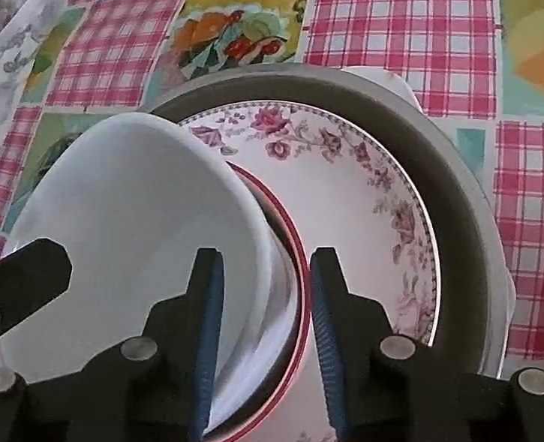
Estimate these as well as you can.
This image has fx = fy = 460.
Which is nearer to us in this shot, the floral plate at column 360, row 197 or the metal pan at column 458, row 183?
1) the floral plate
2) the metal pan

2

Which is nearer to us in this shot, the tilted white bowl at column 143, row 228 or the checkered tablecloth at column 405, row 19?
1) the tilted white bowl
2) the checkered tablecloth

1

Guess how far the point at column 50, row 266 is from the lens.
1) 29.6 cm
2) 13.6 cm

2

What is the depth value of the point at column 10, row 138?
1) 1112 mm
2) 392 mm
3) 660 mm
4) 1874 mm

2

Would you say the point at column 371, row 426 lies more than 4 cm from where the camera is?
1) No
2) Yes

2

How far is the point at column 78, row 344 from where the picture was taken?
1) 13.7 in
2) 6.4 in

2

